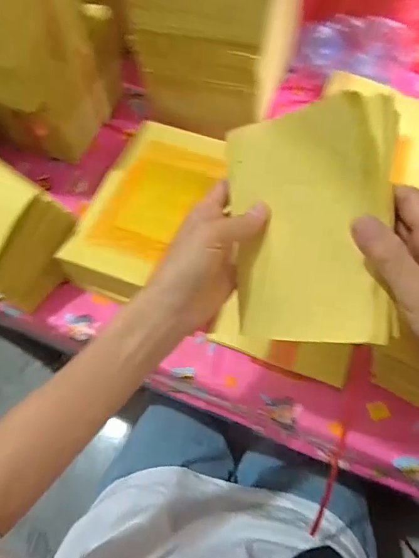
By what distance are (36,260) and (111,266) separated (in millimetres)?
85

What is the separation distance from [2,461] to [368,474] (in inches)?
14.84

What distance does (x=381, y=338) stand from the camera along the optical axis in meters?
0.275

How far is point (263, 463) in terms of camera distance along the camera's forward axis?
2.064ft

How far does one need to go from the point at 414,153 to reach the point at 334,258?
41.5 cm

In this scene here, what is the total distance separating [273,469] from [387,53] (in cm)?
63.6

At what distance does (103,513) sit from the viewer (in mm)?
522

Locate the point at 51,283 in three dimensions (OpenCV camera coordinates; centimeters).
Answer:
(-18.5, 0.5, 50.5)

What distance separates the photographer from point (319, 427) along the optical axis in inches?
17.82

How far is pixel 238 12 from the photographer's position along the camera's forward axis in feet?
1.523

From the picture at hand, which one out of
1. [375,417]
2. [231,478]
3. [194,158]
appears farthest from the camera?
[231,478]

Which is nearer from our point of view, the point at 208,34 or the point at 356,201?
the point at 356,201

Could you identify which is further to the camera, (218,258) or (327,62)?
(327,62)

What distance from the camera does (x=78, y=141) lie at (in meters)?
0.613

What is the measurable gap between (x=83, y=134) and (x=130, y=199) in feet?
0.614

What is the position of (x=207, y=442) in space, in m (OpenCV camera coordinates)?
(-0.003, 0.237, 0.625)

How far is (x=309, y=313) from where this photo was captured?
0.299m

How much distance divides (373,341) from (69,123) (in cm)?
48.2

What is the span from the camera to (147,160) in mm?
507

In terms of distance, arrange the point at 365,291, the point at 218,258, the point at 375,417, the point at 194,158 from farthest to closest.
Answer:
1. the point at 194,158
2. the point at 375,417
3. the point at 218,258
4. the point at 365,291

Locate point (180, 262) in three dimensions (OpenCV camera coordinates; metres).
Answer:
(-0.020, -0.012, 0.301)

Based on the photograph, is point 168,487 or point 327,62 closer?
point 168,487

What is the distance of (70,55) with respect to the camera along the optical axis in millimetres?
515
